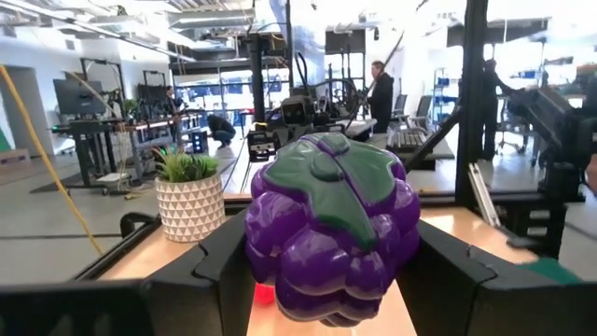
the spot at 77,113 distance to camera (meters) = 3.73
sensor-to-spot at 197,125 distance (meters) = 5.30
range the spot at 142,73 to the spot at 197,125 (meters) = 1.17
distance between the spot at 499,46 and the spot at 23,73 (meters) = 6.73
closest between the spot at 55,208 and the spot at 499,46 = spot at 55,208
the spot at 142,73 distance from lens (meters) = 4.85
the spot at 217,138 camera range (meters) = 5.28
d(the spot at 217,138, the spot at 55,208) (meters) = 2.52
